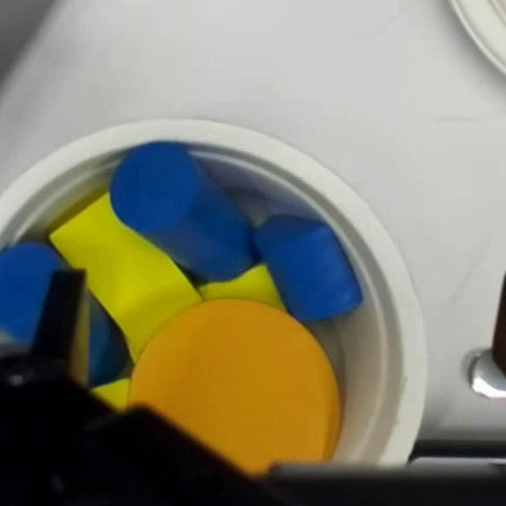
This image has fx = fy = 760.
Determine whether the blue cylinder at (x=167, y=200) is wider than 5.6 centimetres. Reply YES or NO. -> NO.
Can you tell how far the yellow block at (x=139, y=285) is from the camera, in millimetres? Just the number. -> 255
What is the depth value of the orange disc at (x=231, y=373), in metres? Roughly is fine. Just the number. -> 0.25
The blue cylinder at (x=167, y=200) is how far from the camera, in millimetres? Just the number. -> 227
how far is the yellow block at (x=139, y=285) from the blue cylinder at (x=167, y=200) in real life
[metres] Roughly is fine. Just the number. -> 0.04
